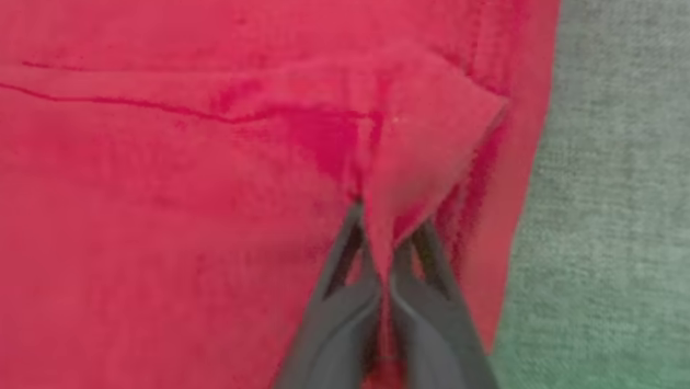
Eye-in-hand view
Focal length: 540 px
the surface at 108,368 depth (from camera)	113 millimeters.
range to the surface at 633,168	105 millimeters.
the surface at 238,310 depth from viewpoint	109 millimeters.
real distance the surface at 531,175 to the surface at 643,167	22 millimeters.
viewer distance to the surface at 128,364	112 millimeters.
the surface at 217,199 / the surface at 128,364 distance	35 millimeters.
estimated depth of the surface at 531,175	108 millimeters.
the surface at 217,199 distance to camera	116 millimeters.
